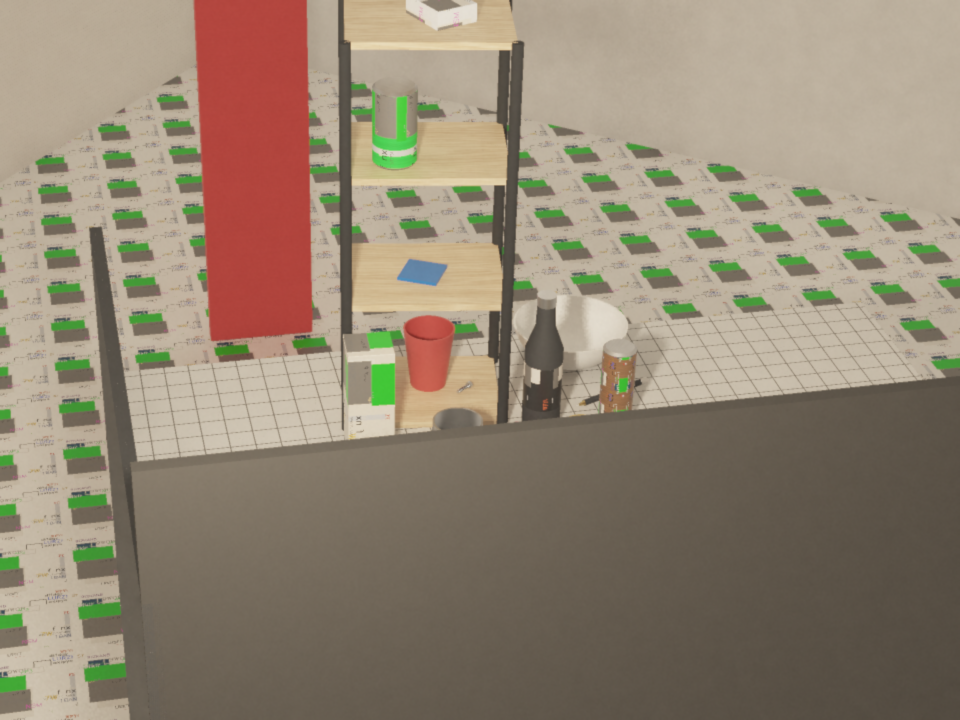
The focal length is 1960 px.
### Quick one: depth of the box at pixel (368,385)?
2.88 m

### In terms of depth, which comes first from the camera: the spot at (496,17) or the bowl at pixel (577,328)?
The spot at (496,17)

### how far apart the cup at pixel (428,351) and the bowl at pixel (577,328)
0.33 m

